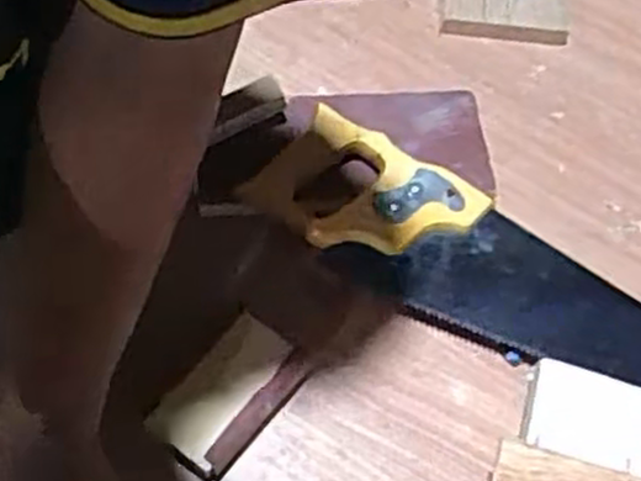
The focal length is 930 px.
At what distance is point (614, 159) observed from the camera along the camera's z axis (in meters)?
0.70

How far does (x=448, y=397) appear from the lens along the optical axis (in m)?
0.60

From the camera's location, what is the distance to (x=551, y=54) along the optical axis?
2.440 feet

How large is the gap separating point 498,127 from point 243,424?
30.7 cm

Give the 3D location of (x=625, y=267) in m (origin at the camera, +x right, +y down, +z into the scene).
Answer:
(0.208, 0.019, 0.664)

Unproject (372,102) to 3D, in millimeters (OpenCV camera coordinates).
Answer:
(35, -95, 660)

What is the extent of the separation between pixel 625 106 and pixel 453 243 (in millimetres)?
197

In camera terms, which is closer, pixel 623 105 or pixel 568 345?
pixel 568 345

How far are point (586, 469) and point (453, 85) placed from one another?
311mm

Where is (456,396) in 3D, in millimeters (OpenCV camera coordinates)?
(86, 100, 602)

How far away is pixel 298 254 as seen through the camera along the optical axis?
2.082 feet

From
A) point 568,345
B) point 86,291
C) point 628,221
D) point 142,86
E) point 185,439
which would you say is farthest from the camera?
point 628,221

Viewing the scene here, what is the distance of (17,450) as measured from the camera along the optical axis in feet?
1.60

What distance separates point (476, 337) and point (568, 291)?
2.74 inches

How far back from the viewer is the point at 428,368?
60.6cm

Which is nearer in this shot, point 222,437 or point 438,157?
point 222,437

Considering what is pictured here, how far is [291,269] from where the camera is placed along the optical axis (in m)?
0.63

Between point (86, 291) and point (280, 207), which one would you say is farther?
point (280, 207)

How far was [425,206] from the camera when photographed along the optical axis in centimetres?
62.8

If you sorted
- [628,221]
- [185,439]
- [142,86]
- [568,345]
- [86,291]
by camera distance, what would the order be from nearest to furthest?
[142,86], [86,291], [185,439], [568,345], [628,221]

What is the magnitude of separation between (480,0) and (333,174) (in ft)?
0.64

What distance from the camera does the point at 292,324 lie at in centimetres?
61.9

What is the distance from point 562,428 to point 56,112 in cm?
34.4
